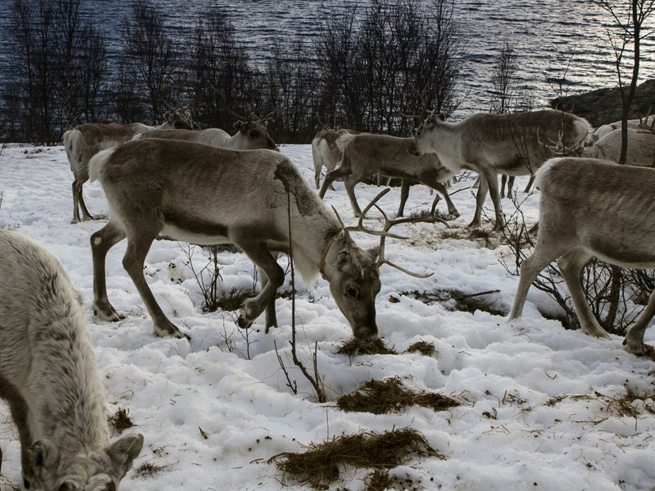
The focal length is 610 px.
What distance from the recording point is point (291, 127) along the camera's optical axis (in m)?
28.9

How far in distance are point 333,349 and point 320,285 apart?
179 cm

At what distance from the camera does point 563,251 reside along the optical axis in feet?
15.6

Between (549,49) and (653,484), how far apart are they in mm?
42816

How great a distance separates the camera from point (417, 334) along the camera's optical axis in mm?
4785

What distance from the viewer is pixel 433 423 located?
3404 millimetres

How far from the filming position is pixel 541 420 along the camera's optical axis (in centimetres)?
338

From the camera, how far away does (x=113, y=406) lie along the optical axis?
360 centimetres

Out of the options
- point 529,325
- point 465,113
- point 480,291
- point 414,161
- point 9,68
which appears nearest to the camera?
point 529,325

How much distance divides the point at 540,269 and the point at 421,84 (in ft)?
62.2

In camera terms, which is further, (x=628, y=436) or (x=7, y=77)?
(x=7, y=77)

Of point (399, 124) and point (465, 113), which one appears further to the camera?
point (465, 113)

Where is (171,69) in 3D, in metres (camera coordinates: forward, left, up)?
(28.76, 7.21, 8.15)

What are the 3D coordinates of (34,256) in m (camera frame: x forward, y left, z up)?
(3.02, 1.40, -0.05)

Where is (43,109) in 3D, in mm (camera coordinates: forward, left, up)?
(29775, 13421, 6465)

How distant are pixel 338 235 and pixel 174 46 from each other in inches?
1271

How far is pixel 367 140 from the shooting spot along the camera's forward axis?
36.9 feet

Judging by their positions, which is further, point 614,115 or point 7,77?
point 7,77

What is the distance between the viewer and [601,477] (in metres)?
2.82

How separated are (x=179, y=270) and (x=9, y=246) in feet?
11.6

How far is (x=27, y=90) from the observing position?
31.2 meters

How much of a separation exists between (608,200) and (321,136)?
8685mm

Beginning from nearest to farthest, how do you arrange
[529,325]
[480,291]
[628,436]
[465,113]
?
[628,436]
[529,325]
[480,291]
[465,113]
